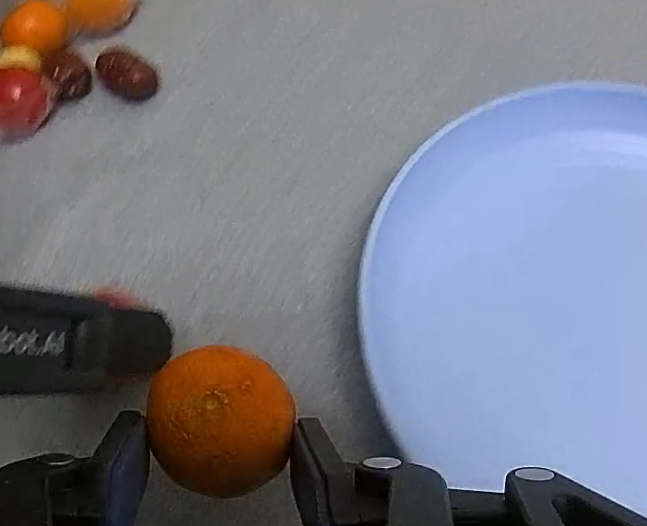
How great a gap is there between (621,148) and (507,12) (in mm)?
112

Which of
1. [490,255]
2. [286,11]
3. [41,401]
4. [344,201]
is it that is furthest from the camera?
[286,11]

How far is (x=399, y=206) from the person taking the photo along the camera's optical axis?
227mm

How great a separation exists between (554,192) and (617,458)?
102mm

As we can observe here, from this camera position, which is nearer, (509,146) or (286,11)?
(509,146)

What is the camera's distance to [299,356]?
220mm

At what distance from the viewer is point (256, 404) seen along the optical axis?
0.440 feet

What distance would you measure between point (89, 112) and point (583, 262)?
0.726 feet

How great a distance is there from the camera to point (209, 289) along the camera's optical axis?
23.7cm

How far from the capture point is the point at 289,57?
312 millimetres

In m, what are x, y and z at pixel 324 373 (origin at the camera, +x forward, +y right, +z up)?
(0.216, 0.001, -0.035)

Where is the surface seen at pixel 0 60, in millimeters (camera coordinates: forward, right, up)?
(299, -155, 100)

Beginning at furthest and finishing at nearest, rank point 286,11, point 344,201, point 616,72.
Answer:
point 286,11 > point 616,72 > point 344,201

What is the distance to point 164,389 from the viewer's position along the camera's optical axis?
13.6 cm

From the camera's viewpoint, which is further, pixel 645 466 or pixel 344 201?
pixel 344 201

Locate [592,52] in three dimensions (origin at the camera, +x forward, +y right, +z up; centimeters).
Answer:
(30.5, 13.3, 10.1)

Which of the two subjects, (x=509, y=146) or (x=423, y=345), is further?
(x=509, y=146)

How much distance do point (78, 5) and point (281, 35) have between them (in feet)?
0.350

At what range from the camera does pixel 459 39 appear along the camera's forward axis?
0.315 meters

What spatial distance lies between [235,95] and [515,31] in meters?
0.141

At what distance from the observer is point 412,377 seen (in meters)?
0.206

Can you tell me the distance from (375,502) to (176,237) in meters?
0.172

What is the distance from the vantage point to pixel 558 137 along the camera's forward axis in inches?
10.00
